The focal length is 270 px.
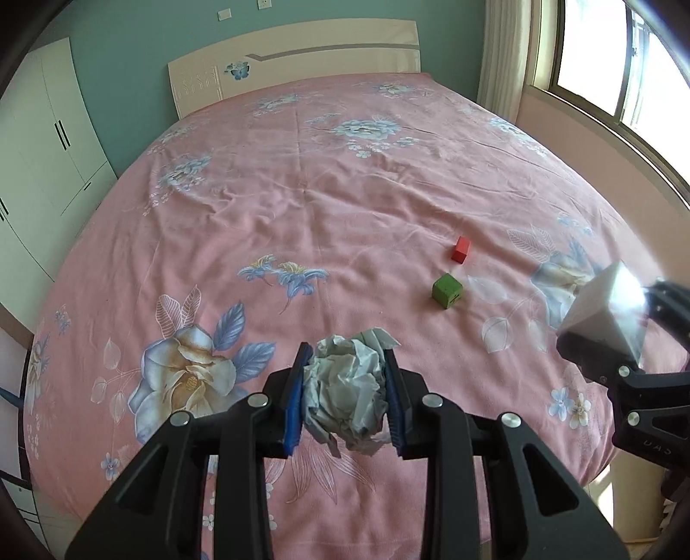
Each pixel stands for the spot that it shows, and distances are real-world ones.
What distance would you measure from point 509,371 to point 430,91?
1.41 meters

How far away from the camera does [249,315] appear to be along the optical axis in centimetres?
34.1

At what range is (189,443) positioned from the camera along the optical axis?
5.6 cm

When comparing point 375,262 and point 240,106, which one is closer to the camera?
point 375,262

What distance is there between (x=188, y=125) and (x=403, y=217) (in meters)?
1.48

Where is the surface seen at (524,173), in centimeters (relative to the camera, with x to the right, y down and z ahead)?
(46.5, -29.7, 53.7)

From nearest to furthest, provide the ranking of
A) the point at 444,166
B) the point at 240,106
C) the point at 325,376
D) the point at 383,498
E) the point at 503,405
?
the point at 325,376, the point at 383,498, the point at 503,405, the point at 444,166, the point at 240,106

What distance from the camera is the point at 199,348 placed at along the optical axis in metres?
0.31

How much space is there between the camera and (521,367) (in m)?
0.26

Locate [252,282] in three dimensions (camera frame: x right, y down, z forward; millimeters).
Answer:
(-141, -5, 372)

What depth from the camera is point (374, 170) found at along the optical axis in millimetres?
539

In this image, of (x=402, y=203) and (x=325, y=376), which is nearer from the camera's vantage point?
(x=325, y=376)

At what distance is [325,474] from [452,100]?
1.43 meters

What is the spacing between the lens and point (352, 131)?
708mm

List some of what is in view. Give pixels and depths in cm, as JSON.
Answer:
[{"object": "bed", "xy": [345, 194], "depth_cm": 49.4}]

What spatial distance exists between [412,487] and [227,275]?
1.250 ft

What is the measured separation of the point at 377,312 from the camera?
13.15 inches

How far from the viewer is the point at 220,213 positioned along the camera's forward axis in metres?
0.48
